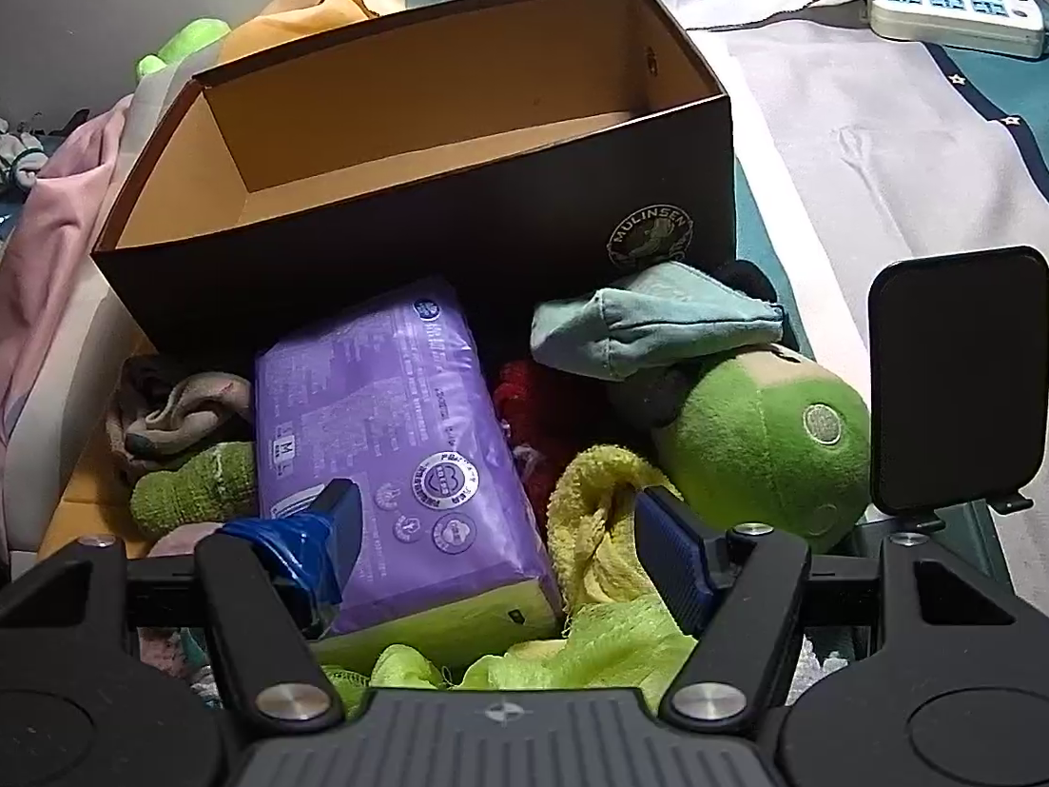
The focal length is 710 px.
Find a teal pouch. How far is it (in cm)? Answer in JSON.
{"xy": [651, 314], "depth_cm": 24.4}
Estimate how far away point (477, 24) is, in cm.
45.6
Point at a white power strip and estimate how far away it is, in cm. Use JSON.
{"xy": [956, 15], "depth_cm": 47.9}
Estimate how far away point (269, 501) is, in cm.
25.2
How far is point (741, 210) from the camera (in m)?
0.403
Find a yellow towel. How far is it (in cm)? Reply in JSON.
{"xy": [592, 515], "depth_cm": 25.3}
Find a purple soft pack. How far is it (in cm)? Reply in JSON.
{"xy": [394, 438], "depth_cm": 25.6}
